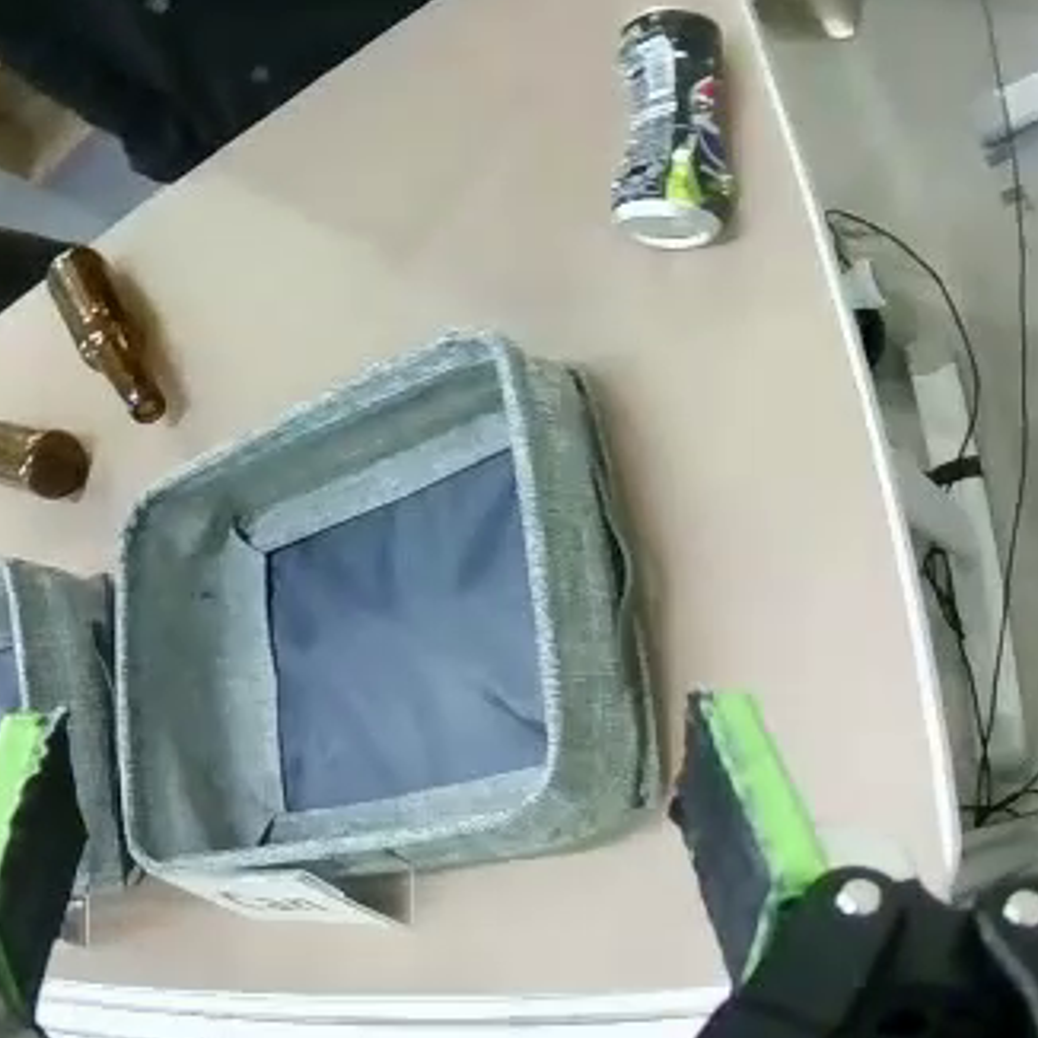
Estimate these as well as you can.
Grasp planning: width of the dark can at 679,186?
4.5cm wide.

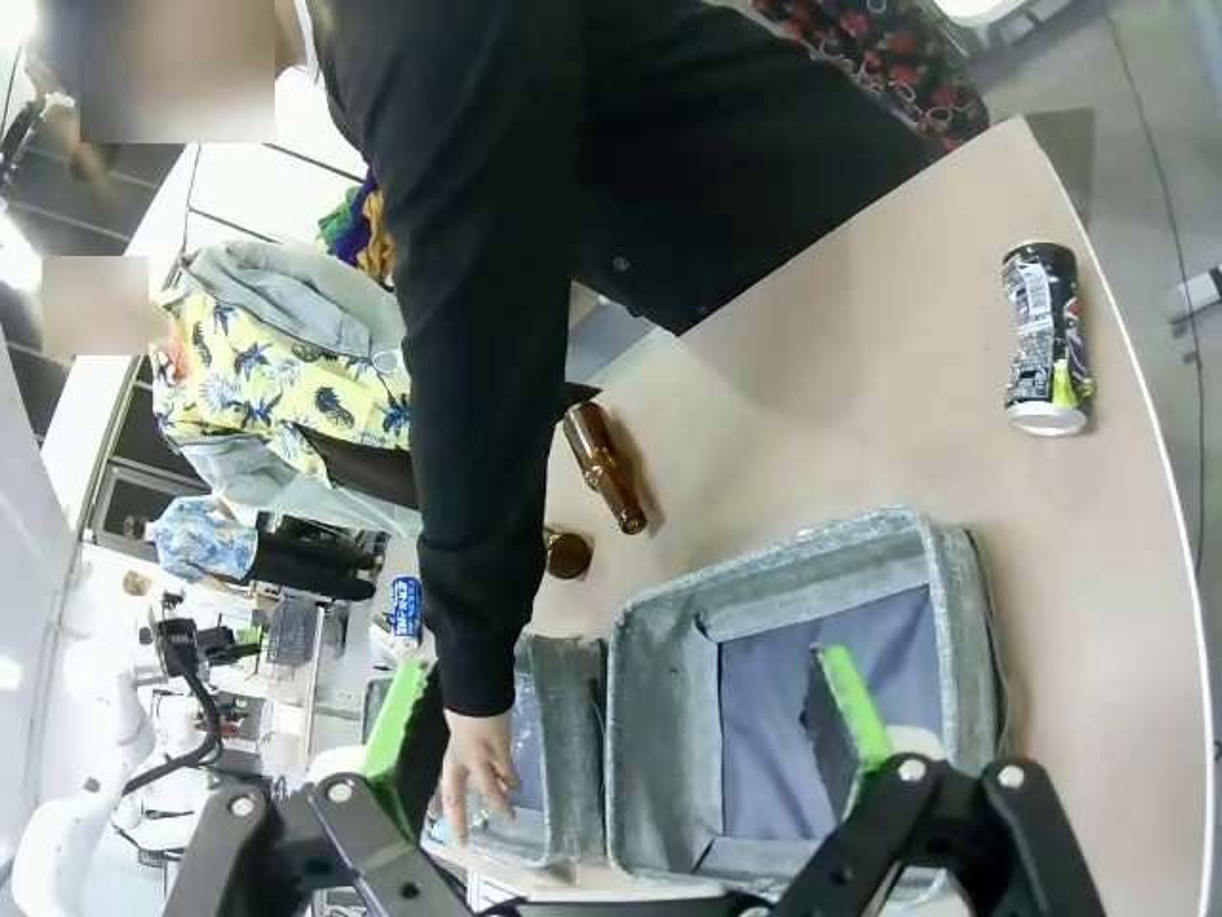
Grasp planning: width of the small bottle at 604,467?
4.8cm wide.

